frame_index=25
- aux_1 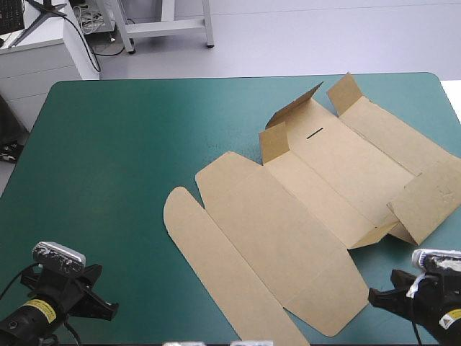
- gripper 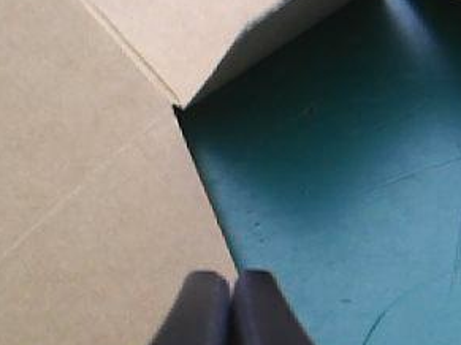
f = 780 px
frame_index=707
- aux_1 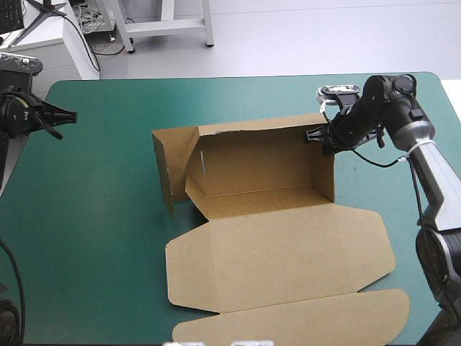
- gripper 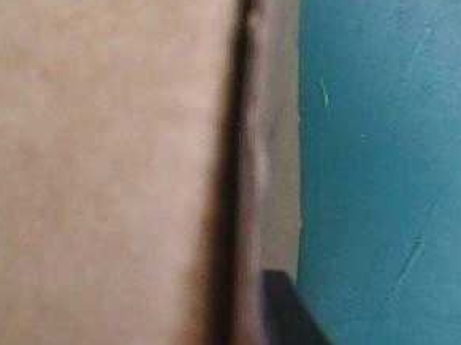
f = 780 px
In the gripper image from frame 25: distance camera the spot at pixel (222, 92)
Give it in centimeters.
29.1cm
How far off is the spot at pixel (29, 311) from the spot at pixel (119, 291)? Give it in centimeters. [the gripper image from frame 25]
3.2cm
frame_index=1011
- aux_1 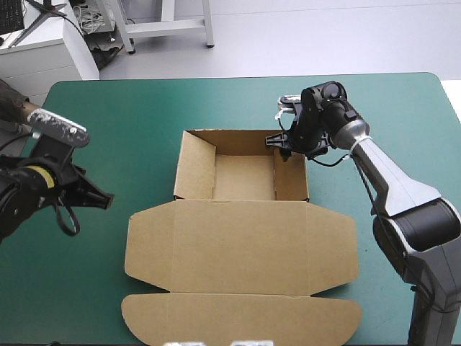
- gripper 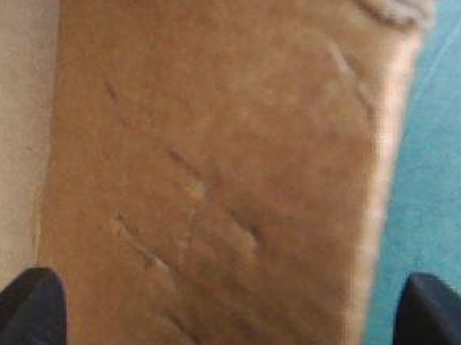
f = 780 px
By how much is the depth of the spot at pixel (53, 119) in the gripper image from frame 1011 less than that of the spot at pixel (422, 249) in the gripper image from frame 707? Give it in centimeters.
4.8cm
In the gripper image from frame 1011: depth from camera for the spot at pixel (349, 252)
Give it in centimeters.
9.5cm
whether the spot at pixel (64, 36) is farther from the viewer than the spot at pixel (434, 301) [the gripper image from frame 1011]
Yep
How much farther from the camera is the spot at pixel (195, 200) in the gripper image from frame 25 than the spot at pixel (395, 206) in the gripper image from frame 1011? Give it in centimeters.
6.9cm
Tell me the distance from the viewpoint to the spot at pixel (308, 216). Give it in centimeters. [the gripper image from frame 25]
27.0cm
